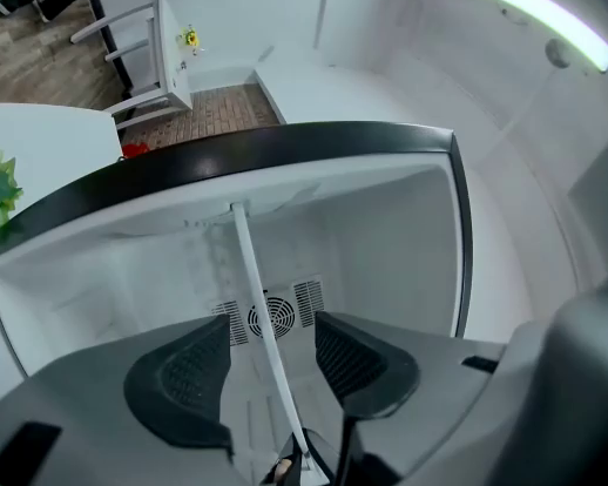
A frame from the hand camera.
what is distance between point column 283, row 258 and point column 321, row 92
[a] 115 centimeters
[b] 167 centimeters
b
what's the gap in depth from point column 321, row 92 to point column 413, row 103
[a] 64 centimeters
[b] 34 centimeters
b
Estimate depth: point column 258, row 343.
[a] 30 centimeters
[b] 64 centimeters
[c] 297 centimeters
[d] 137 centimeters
a
